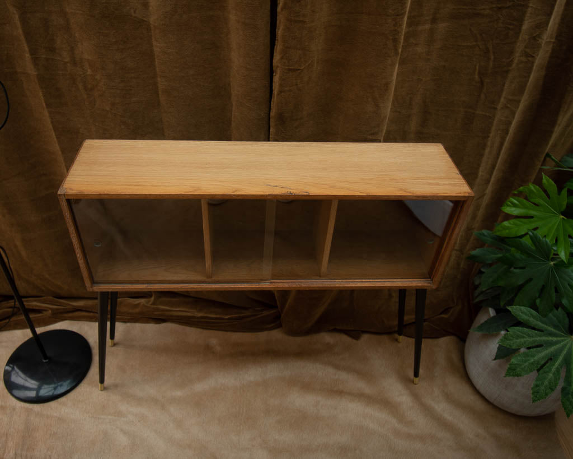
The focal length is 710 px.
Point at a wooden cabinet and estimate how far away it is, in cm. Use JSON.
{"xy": [262, 214], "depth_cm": 202.4}
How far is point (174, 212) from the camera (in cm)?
199.9
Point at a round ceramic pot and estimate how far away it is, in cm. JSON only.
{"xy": [495, 376], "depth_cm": 236.6}
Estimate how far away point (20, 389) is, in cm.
236.7
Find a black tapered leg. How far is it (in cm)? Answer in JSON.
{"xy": [102, 333], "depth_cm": 221.7}
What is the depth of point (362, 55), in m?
2.077
